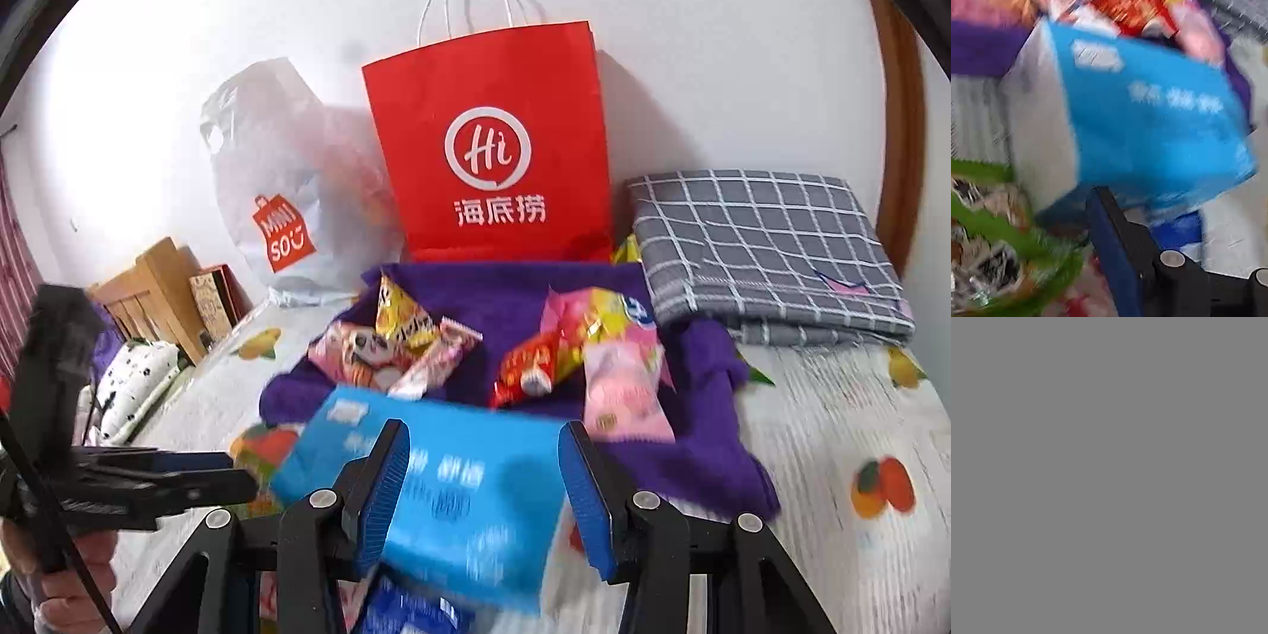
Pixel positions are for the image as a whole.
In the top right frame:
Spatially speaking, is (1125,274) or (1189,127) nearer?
(1125,274)

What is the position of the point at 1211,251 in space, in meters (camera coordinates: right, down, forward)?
(0.079, 0.070, 0.245)

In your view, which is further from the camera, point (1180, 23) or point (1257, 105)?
point (1257, 105)

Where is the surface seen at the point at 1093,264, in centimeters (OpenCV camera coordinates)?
(-0.6, 5.0, 16.0)

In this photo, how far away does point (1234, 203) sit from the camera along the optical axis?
0.288 metres

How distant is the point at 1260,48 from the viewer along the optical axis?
1.733ft

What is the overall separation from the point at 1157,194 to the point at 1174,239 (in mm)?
40

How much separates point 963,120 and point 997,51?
4.2 cm

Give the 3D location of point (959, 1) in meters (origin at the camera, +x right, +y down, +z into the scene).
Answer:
(-0.078, -0.085, 0.157)

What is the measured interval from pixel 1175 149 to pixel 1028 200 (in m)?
0.075

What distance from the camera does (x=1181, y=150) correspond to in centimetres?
17.0

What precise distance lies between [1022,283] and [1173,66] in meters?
0.144

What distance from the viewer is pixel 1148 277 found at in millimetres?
82

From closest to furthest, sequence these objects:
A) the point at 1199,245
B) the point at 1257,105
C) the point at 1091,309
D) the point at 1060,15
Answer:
the point at 1091,309, the point at 1060,15, the point at 1199,245, the point at 1257,105

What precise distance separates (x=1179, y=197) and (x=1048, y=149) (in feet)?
0.311

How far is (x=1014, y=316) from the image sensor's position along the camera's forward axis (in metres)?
0.123

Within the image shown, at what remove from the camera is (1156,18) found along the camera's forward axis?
25.2cm

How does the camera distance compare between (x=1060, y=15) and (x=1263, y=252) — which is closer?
(x=1060, y=15)

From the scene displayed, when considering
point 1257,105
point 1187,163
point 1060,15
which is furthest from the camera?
point 1257,105

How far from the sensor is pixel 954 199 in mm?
105

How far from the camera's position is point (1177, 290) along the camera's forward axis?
0.076 metres

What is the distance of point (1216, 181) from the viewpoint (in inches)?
7.88

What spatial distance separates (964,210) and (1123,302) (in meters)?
0.060
